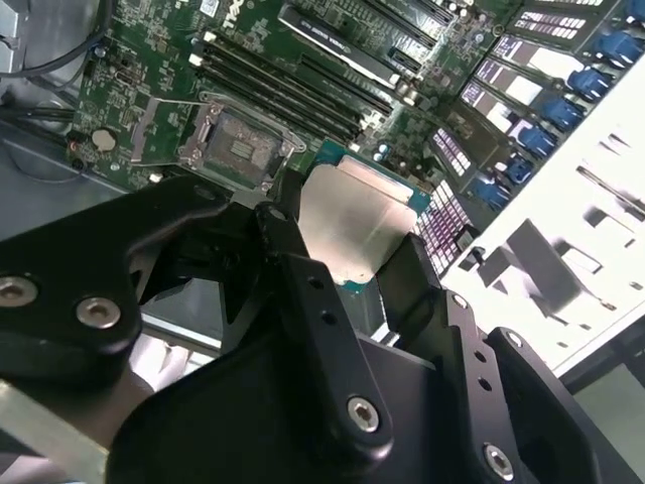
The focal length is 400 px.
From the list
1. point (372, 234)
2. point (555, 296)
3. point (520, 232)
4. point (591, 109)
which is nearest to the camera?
point (372, 234)

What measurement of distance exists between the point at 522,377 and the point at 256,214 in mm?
81

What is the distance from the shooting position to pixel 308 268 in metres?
0.089

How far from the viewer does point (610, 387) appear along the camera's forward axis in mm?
1781

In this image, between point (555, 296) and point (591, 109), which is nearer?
point (591, 109)

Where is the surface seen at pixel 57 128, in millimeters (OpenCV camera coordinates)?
(-249, -105, 373)

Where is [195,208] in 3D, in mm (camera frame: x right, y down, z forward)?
(-31, -8, 97)

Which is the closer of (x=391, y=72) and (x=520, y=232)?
(x=391, y=72)

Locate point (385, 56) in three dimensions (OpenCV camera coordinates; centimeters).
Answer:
(5.3, -14.9, 32.3)

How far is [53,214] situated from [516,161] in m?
0.350

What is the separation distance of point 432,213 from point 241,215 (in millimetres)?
255

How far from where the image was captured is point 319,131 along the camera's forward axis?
361 mm

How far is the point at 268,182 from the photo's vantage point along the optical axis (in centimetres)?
38.4

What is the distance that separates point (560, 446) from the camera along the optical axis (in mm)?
88

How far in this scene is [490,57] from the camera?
31.9 centimetres

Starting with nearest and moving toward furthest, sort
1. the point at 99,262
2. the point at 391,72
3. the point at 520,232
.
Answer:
the point at 99,262, the point at 391,72, the point at 520,232

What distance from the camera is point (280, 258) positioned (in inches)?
3.51

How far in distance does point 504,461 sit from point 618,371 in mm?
2208

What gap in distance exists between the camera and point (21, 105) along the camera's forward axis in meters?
0.360

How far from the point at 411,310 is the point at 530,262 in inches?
11.62

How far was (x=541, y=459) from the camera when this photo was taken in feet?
0.293

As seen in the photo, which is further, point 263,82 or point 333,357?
point 263,82

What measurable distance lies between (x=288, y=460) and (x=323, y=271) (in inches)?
1.63
